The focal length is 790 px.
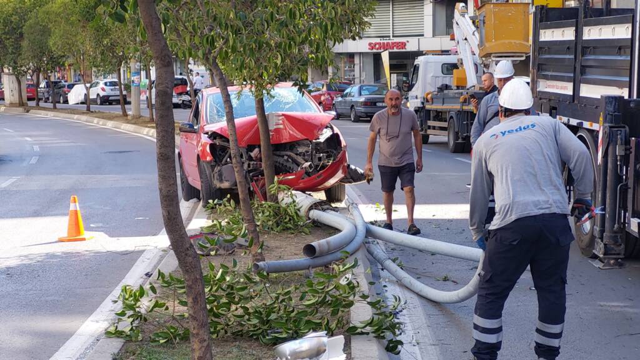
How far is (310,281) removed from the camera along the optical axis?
557 cm

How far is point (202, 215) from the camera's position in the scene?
10.9 metres

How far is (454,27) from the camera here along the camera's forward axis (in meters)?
22.8

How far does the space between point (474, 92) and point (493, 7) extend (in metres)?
2.03

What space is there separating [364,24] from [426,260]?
9.37 feet

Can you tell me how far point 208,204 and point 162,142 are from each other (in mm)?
6969

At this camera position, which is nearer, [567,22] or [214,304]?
[214,304]

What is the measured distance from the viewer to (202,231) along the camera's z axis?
9.08m

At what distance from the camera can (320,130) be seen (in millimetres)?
10547

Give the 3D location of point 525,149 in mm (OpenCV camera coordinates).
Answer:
(1182, -178, 4566)

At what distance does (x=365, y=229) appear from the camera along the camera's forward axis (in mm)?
7875

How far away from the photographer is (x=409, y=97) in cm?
2408

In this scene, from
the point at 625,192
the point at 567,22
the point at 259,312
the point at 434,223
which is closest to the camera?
the point at 259,312

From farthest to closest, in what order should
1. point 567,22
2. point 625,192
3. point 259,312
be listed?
point 567,22 → point 625,192 → point 259,312

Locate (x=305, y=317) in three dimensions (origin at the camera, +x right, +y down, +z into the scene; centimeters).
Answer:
(-10, 96, 555)

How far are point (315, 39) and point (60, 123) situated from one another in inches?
1170

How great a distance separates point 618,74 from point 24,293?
232 inches

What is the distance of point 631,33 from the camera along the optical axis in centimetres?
725

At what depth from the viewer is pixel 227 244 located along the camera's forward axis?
325 inches

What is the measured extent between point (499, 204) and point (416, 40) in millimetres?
48368

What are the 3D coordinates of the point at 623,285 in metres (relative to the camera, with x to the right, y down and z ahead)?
(2.74, 0.95, 7.17)

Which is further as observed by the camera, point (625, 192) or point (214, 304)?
point (625, 192)

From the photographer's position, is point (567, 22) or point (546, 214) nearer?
point (546, 214)
